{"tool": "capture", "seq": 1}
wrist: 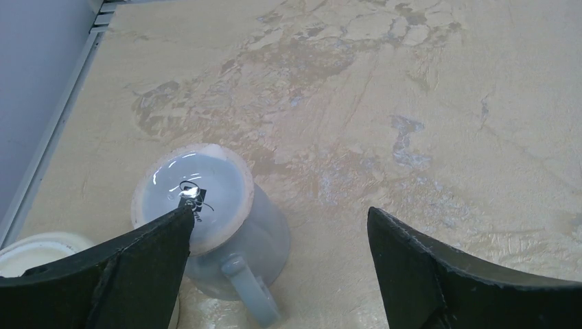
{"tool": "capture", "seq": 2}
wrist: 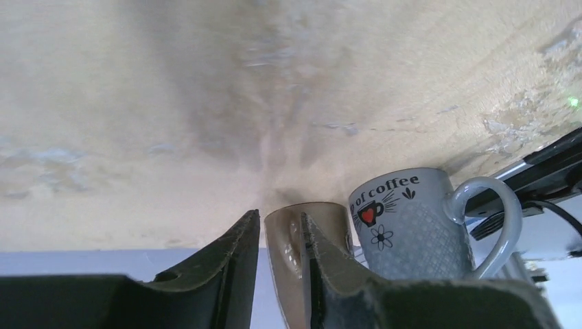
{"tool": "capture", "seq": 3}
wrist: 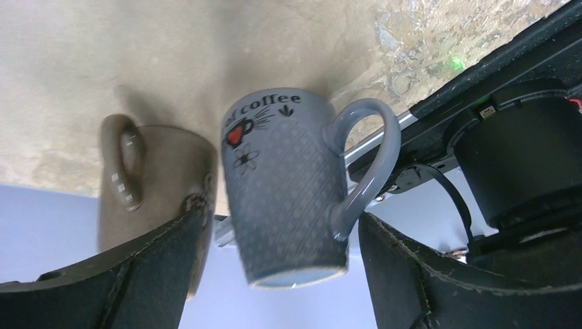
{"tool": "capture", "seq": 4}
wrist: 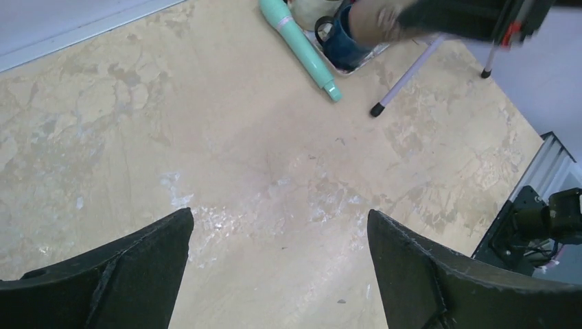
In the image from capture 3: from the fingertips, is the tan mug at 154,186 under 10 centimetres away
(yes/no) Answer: Yes.
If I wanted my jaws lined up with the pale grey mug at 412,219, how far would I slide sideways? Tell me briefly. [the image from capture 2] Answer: It comes to 7.6 centimetres right.
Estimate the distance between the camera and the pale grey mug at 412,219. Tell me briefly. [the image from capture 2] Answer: Approximately 17.2 centimetres.
